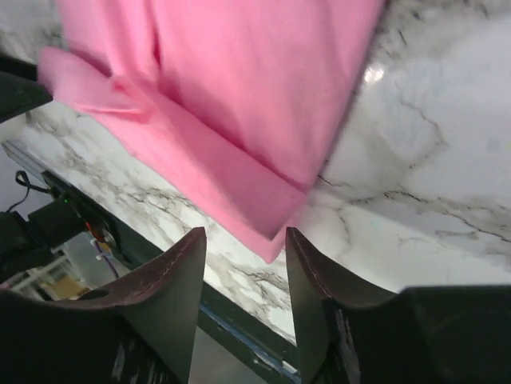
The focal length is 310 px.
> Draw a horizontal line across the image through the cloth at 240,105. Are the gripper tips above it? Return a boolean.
false
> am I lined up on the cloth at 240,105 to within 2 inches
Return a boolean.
true
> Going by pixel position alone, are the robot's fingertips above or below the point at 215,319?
above
